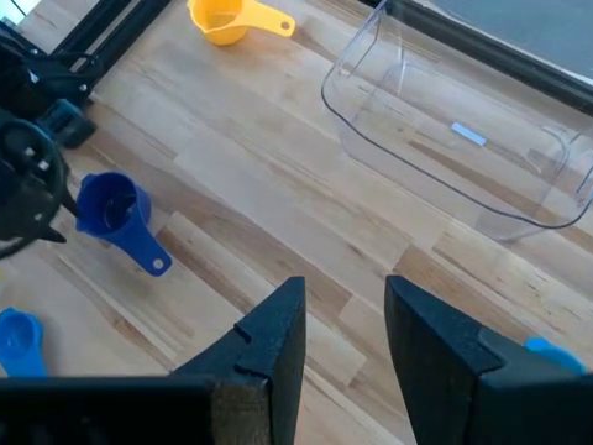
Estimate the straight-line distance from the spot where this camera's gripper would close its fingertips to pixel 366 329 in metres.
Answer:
0.33

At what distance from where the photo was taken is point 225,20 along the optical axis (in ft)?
1.69

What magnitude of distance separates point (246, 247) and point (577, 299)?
351 mm

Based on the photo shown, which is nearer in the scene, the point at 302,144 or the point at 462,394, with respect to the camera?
the point at 462,394

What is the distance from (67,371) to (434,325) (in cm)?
50.1

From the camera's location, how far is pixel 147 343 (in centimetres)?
45.1

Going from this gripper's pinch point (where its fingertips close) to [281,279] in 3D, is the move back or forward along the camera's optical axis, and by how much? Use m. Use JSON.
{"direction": "forward", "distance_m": 0.337}

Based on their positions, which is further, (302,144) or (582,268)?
(302,144)

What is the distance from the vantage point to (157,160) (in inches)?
20.18

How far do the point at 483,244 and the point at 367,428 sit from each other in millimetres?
224

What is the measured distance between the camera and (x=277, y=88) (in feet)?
1.68

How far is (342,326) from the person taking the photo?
42.1 centimetres

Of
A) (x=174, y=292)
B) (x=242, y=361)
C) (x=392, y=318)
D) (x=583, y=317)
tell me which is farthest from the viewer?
(x=174, y=292)

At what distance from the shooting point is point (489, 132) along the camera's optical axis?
1.474 ft

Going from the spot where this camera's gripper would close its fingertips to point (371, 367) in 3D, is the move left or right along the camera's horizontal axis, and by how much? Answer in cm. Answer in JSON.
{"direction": "right", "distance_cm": 6.2}

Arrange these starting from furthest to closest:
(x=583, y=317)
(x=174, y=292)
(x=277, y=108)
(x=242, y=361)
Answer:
1. (x=277, y=108)
2. (x=174, y=292)
3. (x=583, y=317)
4. (x=242, y=361)

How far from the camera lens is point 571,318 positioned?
1.266 feet

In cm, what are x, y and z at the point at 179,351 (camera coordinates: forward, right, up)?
(44.3, -12.8, -14.2)

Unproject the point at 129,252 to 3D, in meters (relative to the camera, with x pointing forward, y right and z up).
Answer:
(0.440, -0.181, -0.033)

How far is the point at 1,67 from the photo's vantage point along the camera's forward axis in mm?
461

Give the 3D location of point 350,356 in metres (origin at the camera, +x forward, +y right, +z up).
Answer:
(0.411, 0.056, -0.139)

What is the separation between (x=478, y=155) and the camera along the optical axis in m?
0.45

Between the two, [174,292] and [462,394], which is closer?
[462,394]

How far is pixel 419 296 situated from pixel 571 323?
39.3cm

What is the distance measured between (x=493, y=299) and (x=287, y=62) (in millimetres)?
377

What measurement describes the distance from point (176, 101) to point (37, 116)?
0.572ft

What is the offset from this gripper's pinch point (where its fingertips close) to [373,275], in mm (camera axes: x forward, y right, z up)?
(321, 69, -38)
